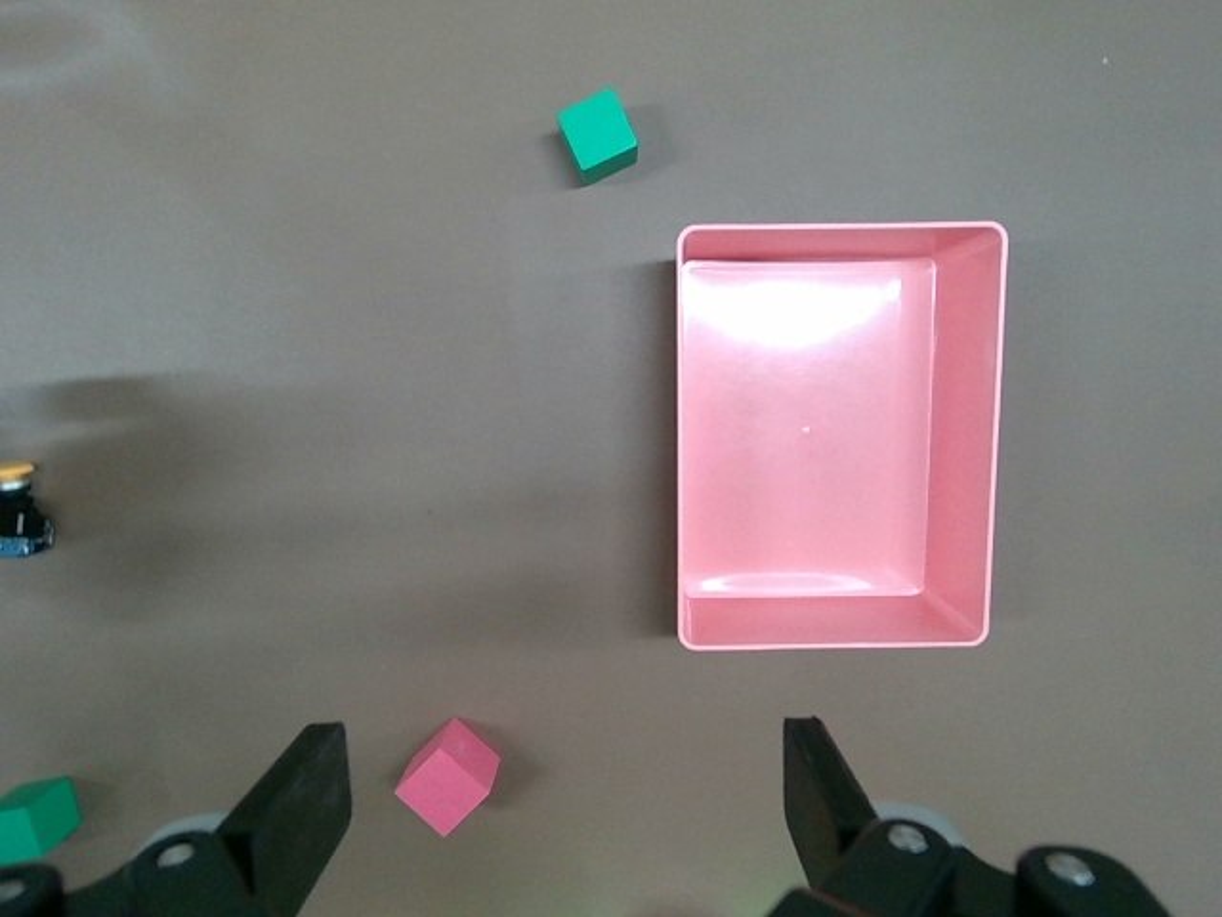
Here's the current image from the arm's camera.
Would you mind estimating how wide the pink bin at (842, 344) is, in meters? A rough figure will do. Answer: roughly 0.25 m
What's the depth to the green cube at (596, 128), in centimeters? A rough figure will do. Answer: Depth: 57 cm.
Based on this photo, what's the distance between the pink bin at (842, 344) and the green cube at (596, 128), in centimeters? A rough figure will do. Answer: My estimate is 27 cm.
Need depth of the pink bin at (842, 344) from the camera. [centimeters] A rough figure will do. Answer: Around 64 cm.
